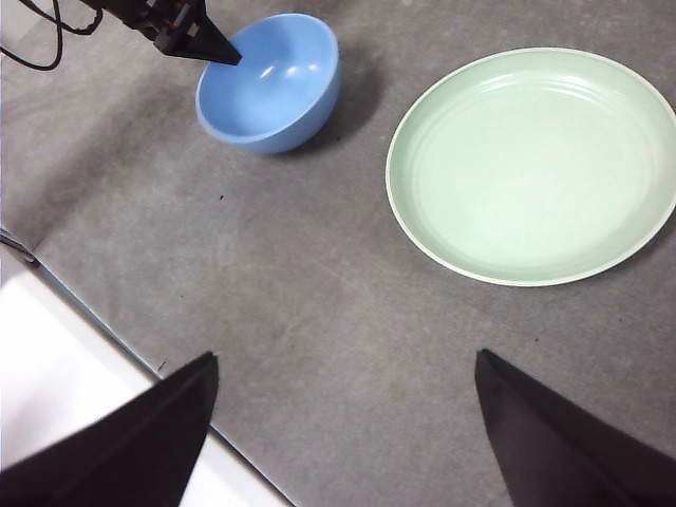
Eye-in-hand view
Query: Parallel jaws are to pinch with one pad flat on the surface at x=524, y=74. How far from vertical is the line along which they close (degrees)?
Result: 23
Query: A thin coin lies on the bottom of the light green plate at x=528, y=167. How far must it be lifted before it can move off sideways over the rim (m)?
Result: 0.02
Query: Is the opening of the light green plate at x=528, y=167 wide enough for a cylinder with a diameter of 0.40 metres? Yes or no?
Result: no
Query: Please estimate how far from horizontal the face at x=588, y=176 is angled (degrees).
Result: 1
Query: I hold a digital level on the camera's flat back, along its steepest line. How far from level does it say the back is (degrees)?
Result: 30
